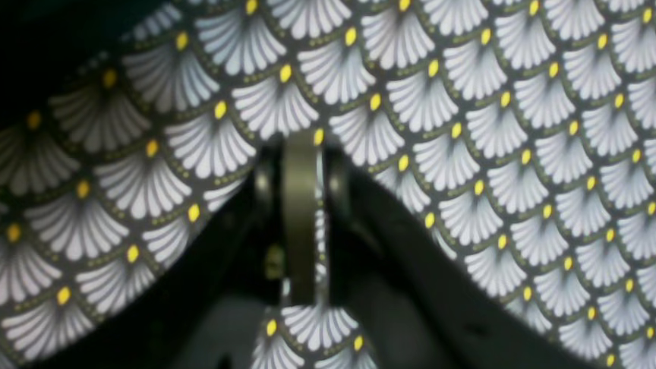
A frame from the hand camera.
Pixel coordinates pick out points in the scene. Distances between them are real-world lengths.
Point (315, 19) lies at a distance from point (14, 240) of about 14 cm.
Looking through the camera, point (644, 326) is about 23 cm away.
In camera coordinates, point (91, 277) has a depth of 15 cm.
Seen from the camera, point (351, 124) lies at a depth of 17 cm.
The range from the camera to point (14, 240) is 14 cm.
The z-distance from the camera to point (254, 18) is 15 cm.
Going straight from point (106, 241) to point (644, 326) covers 27 cm.
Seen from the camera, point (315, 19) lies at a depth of 16 cm.
